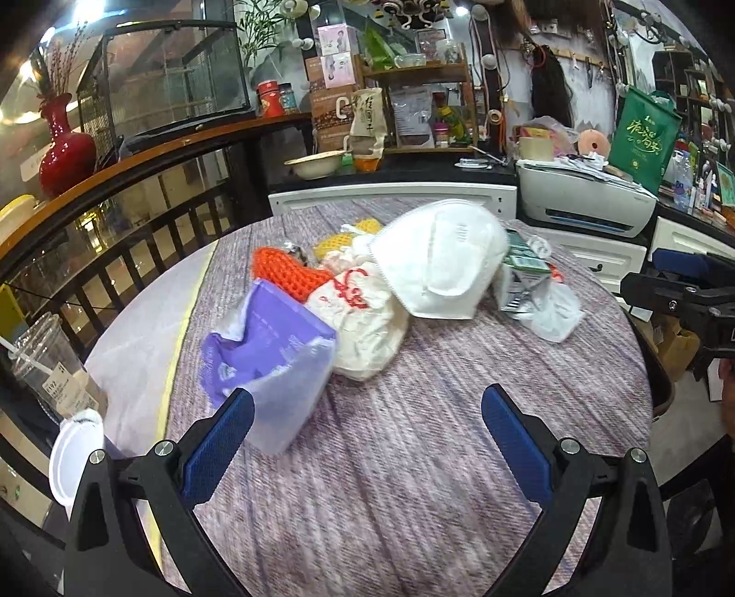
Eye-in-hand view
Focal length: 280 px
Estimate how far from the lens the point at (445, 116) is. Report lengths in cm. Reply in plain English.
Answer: The camera's distance to the point at (445, 116) comes out to 77.2 cm.
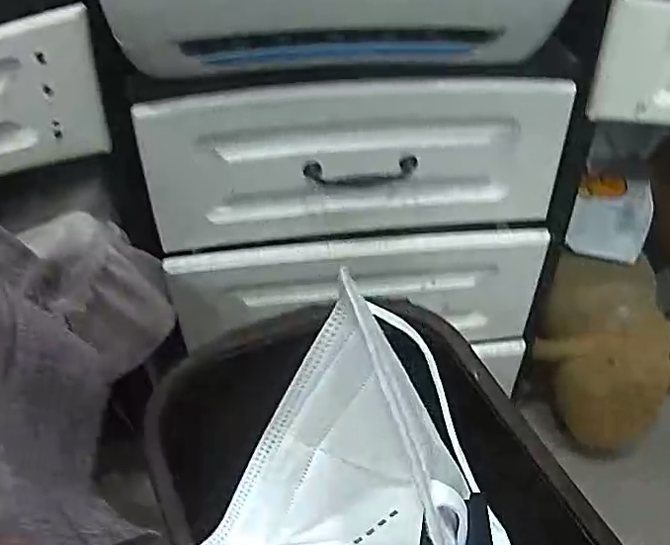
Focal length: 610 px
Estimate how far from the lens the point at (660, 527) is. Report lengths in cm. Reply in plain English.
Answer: The camera's distance to the point at (660, 527) comes out to 77.4 cm.
